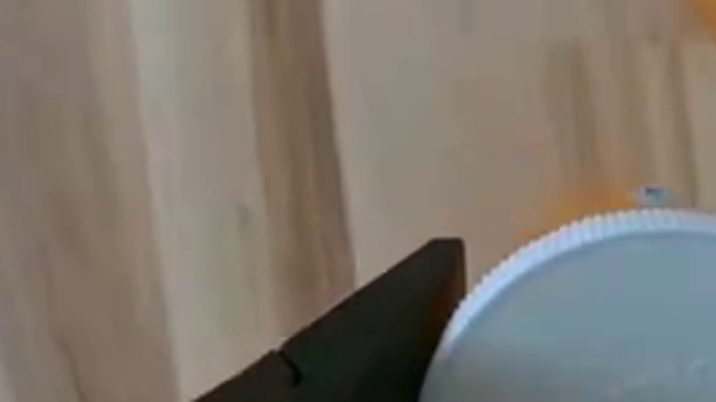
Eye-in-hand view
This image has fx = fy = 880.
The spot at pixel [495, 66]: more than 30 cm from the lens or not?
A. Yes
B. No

B. No

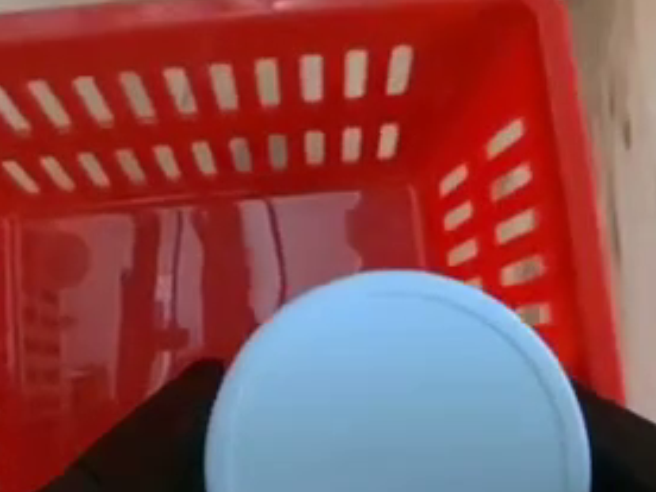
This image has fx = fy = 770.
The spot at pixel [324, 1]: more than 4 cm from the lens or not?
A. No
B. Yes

B. Yes

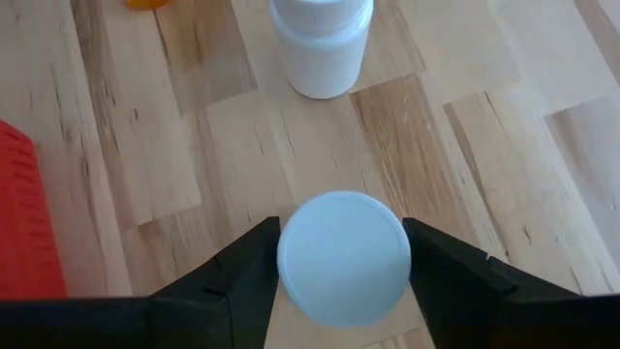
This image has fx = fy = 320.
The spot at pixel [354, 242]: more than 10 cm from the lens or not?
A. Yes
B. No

B. No

